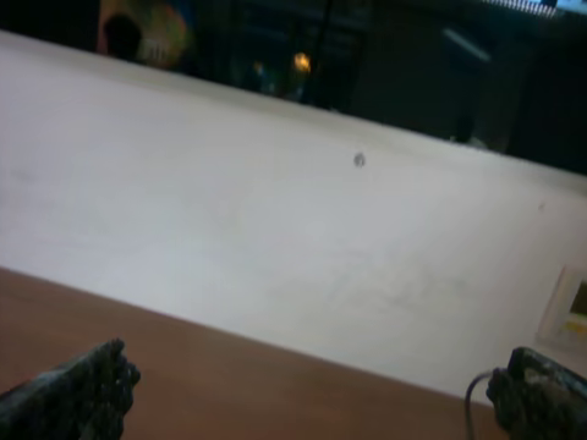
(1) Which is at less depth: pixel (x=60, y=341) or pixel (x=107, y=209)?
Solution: pixel (x=60, y=341)
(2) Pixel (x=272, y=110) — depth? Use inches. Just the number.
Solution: 23.6
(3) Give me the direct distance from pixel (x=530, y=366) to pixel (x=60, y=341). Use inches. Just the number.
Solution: 24.7
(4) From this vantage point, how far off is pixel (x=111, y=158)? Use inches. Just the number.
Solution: 25.8
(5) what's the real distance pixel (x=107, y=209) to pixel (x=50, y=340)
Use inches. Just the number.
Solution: 8.5
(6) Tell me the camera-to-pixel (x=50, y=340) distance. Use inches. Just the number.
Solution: 22.3
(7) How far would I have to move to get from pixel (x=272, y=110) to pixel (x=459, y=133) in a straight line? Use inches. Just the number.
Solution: 11.1
